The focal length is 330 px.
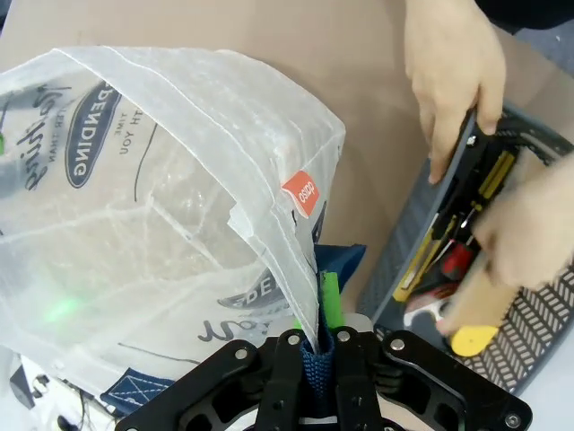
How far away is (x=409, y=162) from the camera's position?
360 millimetres

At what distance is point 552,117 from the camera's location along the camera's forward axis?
30.9 cm

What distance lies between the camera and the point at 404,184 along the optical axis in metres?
0.366

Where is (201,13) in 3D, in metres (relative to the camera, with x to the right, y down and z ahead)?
(-0.121, -0.278, 0.363)

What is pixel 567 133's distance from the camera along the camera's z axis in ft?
1.010

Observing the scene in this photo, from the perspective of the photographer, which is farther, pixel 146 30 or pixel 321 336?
pixel 146 30

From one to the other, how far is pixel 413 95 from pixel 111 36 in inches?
17.36

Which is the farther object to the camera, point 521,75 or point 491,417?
point 521,75

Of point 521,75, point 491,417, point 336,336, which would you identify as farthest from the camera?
point 521,75

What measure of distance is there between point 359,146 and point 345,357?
1.016 ft

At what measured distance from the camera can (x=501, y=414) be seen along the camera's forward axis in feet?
0.202

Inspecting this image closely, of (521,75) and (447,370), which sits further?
(521,75)

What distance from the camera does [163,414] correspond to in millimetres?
73

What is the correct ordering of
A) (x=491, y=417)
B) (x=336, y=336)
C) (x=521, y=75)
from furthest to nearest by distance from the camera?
(x=521, y=75) → (x=336, y=336) → (x=491, y=417)

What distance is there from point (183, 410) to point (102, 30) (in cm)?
54.0

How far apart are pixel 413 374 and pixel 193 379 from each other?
67 millimetres

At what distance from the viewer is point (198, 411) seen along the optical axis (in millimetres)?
79

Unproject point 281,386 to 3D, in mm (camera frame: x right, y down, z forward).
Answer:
(-3, 45, 82)

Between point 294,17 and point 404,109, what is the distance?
175 millimetres

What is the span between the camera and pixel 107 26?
38.5 cm

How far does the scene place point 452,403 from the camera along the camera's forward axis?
7.3 cm

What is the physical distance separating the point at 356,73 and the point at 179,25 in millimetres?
248

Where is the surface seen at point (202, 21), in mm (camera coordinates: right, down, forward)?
(-119, -265, 366)
